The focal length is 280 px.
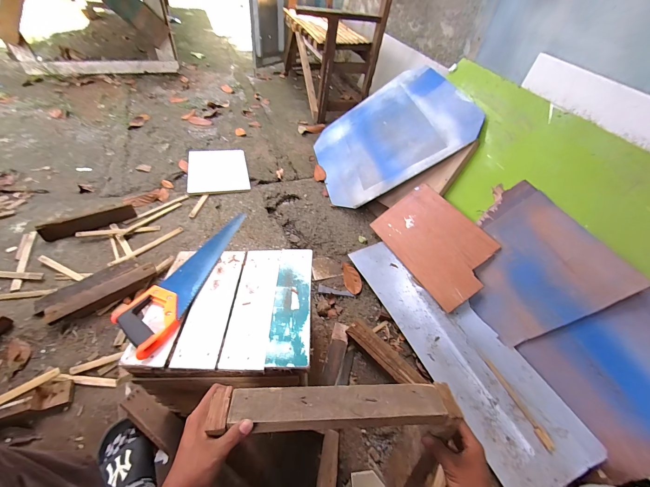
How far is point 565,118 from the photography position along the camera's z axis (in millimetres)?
1014

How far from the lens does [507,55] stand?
1.202 meters

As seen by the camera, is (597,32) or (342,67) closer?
(597,32)

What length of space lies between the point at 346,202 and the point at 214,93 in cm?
173.0

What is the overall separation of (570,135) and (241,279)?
1231 millimetres

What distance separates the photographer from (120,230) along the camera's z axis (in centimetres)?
117.5

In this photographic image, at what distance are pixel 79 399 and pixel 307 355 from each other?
72.8cm

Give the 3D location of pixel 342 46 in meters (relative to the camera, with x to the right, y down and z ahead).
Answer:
(0.106, -1.205, 1.725)

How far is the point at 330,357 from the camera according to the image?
869mm

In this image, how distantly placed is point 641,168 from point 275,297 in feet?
3.766

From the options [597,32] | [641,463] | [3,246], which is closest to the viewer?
[641,463]

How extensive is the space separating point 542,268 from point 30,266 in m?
1.766

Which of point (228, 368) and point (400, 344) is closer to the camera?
point (228, 368)

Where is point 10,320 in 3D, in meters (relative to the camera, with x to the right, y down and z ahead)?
(-0.971, 0.239, 0.873)

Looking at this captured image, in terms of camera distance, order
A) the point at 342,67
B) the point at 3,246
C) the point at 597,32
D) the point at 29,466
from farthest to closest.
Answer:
1. the point at 342,67
2. the point at 3,246
3. the point at 597,32
4. the point at 29,466

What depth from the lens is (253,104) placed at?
7.244 ft

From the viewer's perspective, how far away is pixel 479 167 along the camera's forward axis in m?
1.178

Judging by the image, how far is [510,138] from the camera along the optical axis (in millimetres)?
1169

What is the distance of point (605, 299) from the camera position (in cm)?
80.2

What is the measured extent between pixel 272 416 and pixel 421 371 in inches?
25.79

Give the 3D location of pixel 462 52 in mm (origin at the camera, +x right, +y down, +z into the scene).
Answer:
(728, -1007, 1491)

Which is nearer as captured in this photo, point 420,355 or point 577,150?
point 420,355

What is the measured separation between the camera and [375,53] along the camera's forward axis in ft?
5.853
